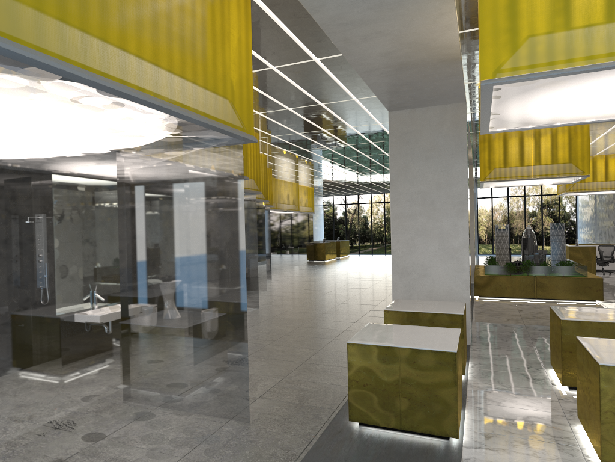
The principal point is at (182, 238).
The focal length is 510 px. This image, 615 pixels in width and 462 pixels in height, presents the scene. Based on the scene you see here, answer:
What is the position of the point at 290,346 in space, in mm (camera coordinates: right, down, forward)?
(2420, 2437, 11588)

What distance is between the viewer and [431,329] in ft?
24.3

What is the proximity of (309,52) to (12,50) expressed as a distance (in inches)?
295

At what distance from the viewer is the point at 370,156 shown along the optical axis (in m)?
23.4

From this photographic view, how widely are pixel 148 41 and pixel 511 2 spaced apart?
3.78 metres

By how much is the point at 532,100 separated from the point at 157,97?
4.71 metres

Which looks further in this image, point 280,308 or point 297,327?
point 280,308

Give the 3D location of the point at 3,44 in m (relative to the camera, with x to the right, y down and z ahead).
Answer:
(-1.15, -1.25, 3.29)

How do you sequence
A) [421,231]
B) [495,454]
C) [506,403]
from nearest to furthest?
[495,454], [506,403], [421,231]

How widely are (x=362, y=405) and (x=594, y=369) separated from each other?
2.55 m

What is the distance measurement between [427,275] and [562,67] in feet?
24.3

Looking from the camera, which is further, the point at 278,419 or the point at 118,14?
the point at 278,419

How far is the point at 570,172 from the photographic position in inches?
658

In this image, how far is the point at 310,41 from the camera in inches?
350

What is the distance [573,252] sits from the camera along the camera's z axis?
2528 centimetres

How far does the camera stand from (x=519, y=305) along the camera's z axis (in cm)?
1663

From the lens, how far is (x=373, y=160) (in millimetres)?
25084

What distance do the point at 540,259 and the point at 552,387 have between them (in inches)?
516

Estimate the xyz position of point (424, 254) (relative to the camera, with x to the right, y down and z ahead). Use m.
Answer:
(5.56, 0.37, 11.78)

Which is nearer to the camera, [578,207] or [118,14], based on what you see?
[118,14]

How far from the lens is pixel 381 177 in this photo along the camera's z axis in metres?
33.7

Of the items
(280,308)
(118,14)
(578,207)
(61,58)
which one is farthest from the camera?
(578,207)

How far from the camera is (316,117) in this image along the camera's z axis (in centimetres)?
1492
